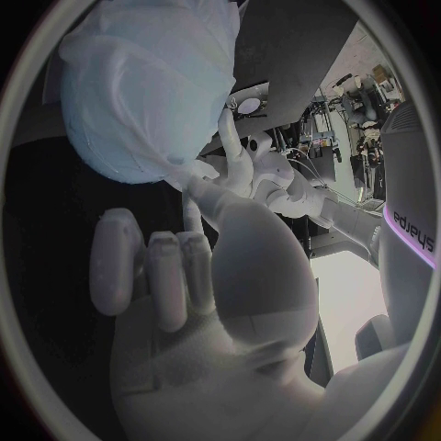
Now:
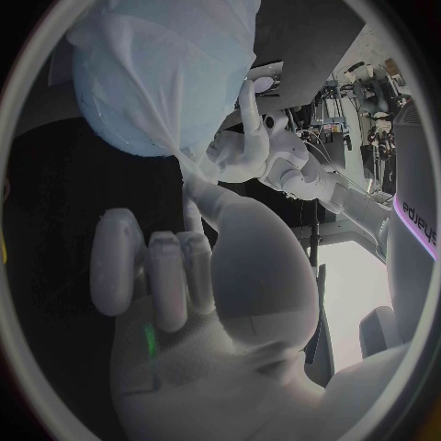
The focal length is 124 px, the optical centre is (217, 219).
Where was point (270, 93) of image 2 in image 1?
[258, 113]
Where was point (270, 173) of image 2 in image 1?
[256, 194]
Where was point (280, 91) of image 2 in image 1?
[268, 111]
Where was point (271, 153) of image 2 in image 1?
[255, 176]
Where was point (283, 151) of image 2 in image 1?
[267, 172]
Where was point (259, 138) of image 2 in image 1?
[241, 163]
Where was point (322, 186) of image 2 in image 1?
[310, 202]
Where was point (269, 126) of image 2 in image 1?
[253, 149]
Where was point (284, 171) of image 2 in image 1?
[269, 192]
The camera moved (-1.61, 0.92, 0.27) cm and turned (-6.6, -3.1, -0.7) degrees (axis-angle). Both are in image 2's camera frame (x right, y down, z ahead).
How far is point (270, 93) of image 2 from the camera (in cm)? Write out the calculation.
Same point in image 1: (258, 113)
Lens distortion: too large to triangulate
Depth by eye ≈ 33.3 cm
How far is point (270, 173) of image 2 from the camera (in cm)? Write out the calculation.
Same point in image 1: (256, 194)
Lens distortion: too large to triangulate
Depth by eye ≈ 24.8 cm
